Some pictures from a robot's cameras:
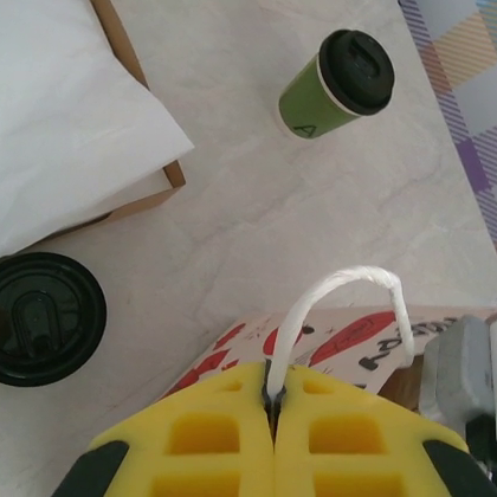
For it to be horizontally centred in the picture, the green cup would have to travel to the left.
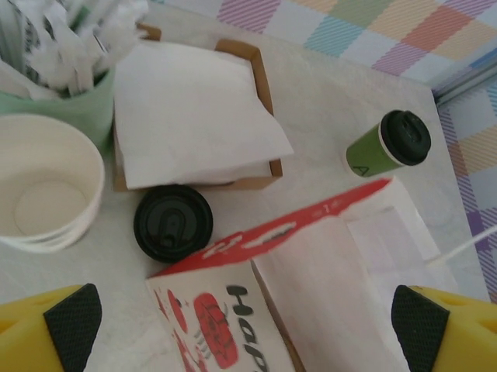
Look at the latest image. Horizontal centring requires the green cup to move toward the left.
